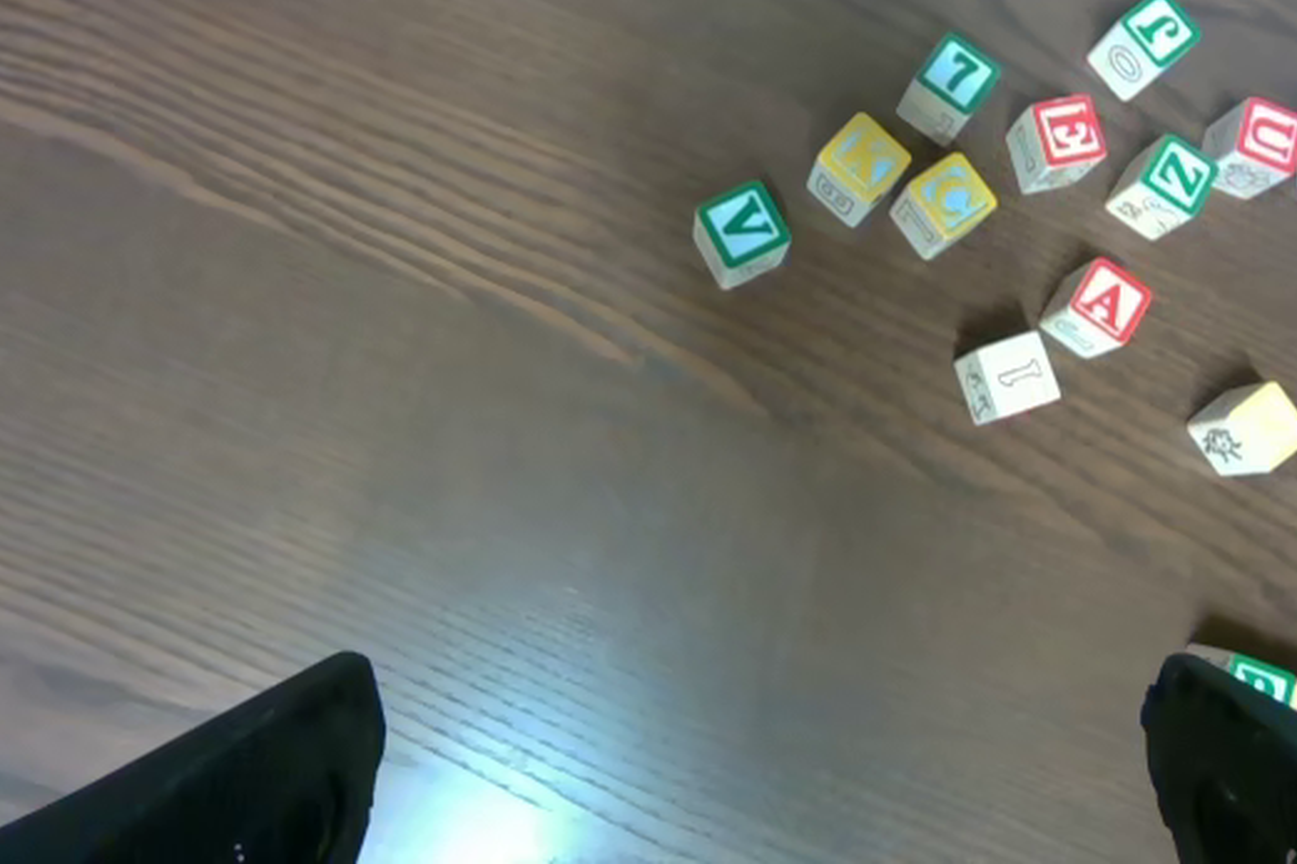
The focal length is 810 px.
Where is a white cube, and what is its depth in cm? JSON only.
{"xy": [1004, 374], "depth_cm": 33.5}
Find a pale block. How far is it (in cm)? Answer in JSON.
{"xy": [1245, 429], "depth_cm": 34.5}
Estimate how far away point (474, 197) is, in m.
0.350
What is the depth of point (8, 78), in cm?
33.4
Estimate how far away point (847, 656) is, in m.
0.343
